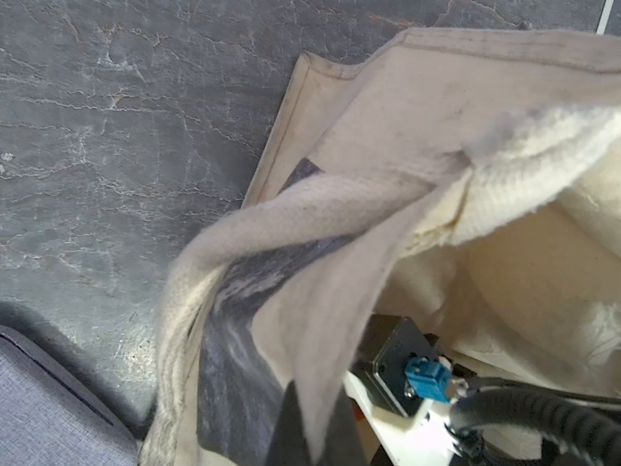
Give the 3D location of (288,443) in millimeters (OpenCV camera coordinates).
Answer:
(-4, 37, 76)

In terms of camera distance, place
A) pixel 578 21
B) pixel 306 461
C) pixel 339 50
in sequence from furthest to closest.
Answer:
pixel 578 21 → pixel 339 50 → pixel 306 461

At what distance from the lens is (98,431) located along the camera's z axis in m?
0.295

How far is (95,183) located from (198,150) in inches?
3.25

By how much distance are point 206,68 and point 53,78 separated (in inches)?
4.40

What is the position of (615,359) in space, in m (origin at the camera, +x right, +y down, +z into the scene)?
(0.174, 0.066, 0.224)

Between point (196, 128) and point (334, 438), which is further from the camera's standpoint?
point (196, 128)

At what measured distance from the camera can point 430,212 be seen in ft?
0.280

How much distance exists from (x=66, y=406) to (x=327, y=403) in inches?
11.16

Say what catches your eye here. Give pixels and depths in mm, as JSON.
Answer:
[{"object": "grey case", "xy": [27, 438], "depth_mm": 282}]

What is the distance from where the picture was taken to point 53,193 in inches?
11.00

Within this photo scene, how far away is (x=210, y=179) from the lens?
31.8 centimetres

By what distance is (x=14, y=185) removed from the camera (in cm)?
26.9

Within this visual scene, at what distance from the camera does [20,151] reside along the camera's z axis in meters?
0.266

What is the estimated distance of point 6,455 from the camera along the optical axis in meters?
0.282

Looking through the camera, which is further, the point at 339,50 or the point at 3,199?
the point at 339,50

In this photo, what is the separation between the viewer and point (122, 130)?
0.286 meters

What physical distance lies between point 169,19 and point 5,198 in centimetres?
17.5
